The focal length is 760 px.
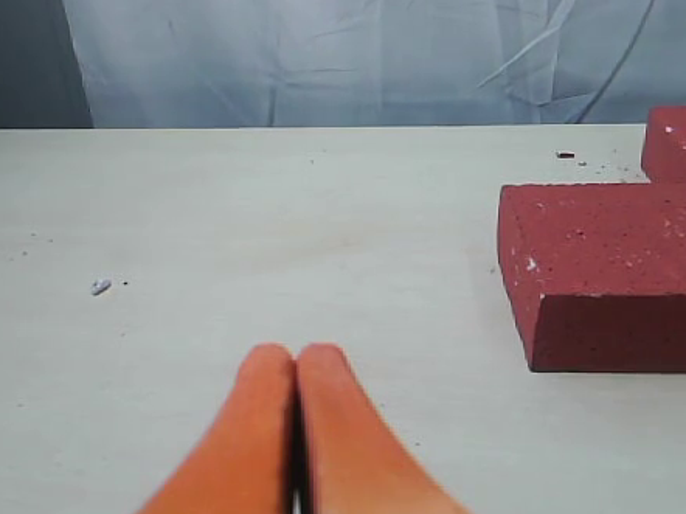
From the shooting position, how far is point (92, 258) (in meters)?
0.521

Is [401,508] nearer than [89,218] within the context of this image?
Yes

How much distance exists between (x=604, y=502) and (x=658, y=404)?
0.242 ft

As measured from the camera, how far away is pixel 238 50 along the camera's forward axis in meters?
0.721

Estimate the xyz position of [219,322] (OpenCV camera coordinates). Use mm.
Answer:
(-74, 39, 460)

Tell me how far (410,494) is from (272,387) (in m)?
0.028

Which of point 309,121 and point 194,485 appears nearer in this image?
point 194,485

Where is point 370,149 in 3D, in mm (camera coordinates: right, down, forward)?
(24, -93, 663)

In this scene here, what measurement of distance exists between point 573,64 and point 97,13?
1.480ft

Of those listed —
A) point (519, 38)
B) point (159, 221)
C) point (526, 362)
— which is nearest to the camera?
point (526, 362)

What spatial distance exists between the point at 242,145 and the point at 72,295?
0.798 feet

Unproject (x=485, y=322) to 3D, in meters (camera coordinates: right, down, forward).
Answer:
(0.082, 0.037, 0.457)

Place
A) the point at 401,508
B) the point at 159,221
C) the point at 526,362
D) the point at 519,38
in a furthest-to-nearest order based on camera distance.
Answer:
the point at 519,38 → the point at 159,221 → the point at 526,362 → the point at 401,508

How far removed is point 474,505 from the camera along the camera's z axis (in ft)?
1.148

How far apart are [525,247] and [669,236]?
80 millimetres

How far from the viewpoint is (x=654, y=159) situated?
585mm

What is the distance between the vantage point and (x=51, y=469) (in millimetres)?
367

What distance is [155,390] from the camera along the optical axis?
0.410m

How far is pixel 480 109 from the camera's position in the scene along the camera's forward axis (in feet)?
2.420

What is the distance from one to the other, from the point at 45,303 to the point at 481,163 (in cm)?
35.7

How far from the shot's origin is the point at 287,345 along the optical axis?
441 mm

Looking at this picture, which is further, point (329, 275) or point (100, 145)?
point (100, 145)

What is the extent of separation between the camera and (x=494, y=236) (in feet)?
1.759
